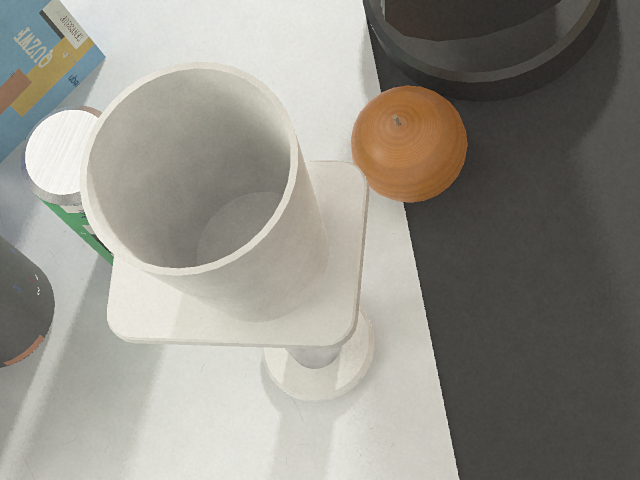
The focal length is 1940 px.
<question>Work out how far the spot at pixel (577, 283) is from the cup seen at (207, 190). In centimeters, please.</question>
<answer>24.1 cm.</answer>
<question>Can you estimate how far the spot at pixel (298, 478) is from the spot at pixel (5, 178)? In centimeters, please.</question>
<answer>25.3 cm.</answer>
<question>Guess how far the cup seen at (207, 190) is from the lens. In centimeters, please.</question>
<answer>87.3 cm.</answer>
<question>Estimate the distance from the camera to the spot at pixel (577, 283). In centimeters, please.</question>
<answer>102.0 cm.</answer>
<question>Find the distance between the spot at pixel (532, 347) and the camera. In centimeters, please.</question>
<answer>101.4 cm.</answer>
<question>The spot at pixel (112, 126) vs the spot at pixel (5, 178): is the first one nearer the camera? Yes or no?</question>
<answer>Yes.</answer>
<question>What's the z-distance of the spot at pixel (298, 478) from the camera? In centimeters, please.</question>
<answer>101.9 cm.</answer>
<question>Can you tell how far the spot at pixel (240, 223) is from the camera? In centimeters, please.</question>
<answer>88.4 cm.</answer>
